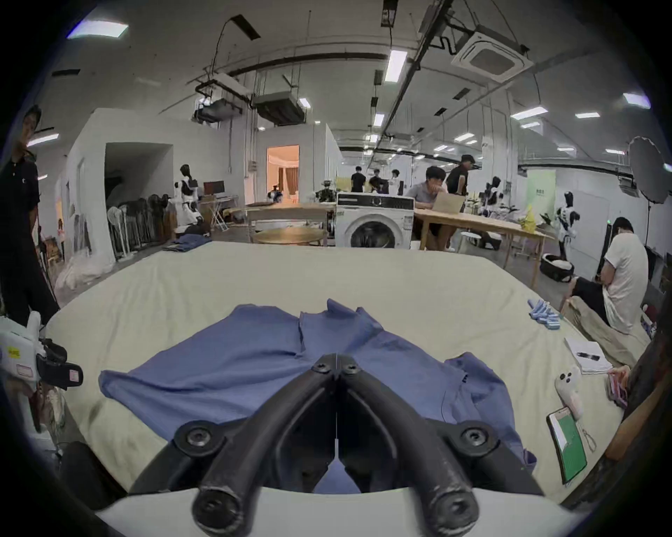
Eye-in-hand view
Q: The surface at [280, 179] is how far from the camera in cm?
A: Around 625 cm.
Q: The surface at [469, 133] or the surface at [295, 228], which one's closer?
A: Going with the surface at [295, 228].
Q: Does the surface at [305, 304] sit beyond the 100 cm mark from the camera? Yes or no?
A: No.
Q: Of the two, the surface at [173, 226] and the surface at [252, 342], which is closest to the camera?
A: Pretty sure it's the surface at [252, 342].
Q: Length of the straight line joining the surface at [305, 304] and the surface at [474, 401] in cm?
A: Around 44 cm.
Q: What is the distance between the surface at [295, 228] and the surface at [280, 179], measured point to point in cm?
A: Looks like 504 cm.
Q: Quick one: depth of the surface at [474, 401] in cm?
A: 21 cm.
